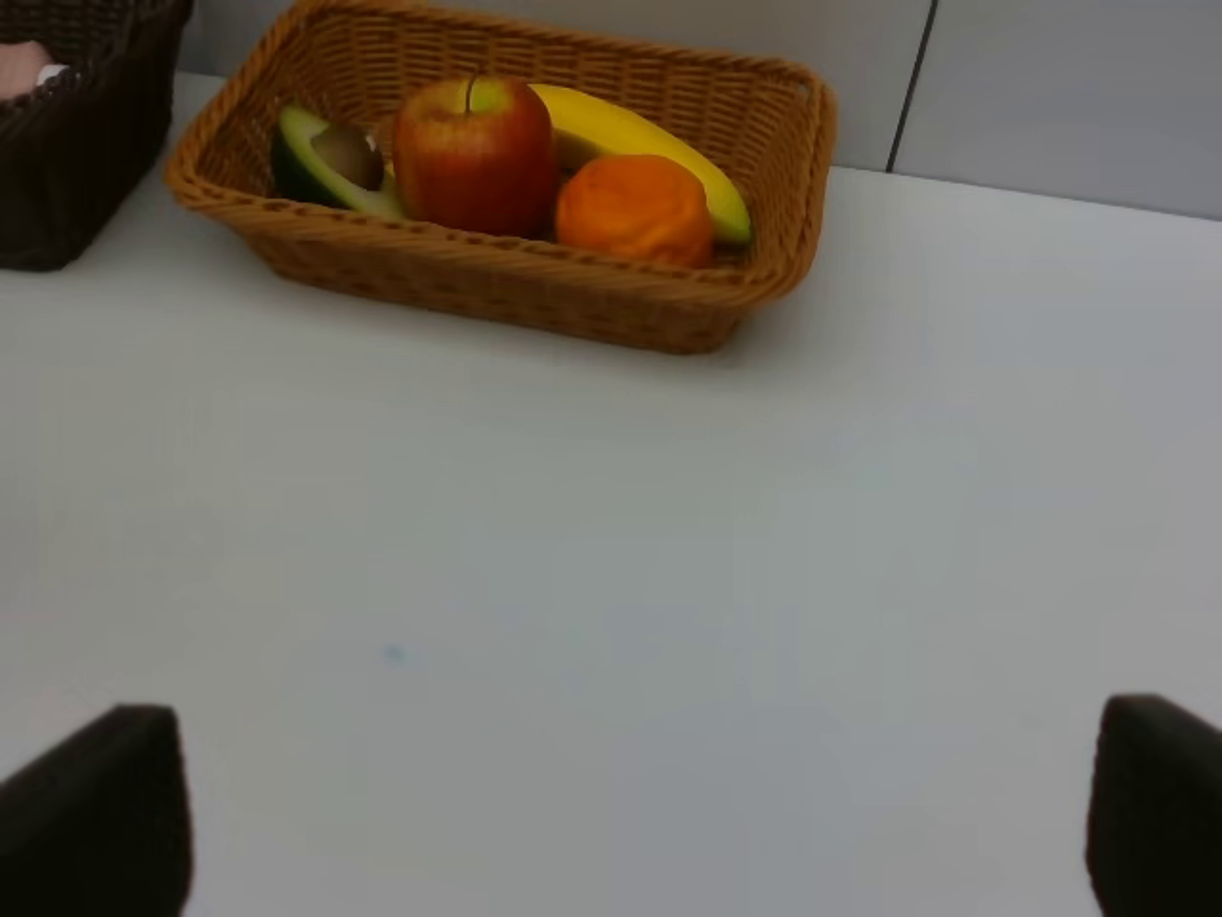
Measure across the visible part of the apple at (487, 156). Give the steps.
Actual size ~ 7.7 cm
Opposite edges: (394, 156), (556, 156)
Size in the image = 556 - 394 = 162 px
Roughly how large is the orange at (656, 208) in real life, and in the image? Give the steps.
Actual size ~ 7.0 cm
Opposite edges: (561, 192), (710, 218)
Size in the image = sqrt((710 - 561)**2 + (218 - 192)**2) = 151 px
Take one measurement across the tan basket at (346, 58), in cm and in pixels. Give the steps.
Actual size ~ 29.3 cm
Opposite edges: (196, 122), (820, 221)
Size in the image = sqrt((820 - 196)**2 + (221 - 122)**2) = 632 px
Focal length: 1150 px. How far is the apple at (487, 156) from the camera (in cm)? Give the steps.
Distance from the camera = focal length * actual size / size in the image = 1150 * 7.7 / 162 = 54.7 cm
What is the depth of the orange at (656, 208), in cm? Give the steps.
Distance from the camera = focal length * actual size / size in the image = 1150 * 7.0 / 151 = 53.3 cm
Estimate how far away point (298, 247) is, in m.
0.537
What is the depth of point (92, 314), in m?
0.558
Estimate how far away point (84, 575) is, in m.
0.455
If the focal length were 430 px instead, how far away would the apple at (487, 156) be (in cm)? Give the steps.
Distance from the camera = focal length * actual size / size in the image = 430 * 7.7 / 162 = 20.4 cm
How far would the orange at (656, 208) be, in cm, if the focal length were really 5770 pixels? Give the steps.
Distance from the camera = focal length * actual size / size in the image = 5770 * 7.0 / 151 = 267.5 cm
